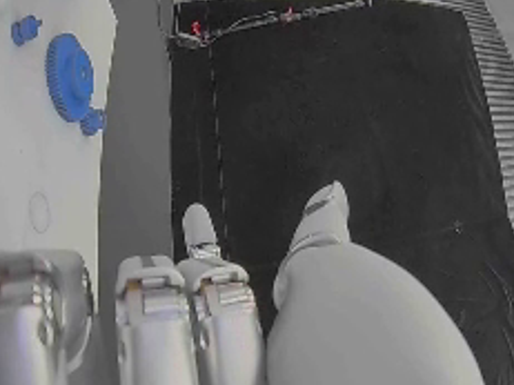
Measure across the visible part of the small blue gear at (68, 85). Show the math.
Physical size ≈ 6.0 cm
Endpoints: (68, 34), (68, 121)
Size in pixels = 121 - 34 = 87 px
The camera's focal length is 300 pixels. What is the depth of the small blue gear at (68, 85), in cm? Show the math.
Depth = focal length * physical size / size in pixels = 300 * 6.0 / 87 = 20.7 cm
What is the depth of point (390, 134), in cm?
104.7
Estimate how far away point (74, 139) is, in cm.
22.4
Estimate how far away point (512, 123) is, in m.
1.246
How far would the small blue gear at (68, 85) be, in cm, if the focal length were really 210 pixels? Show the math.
Depth = focal length * physical size / size in pixels = 210 * 6.0 / 87 = 14.5 cm
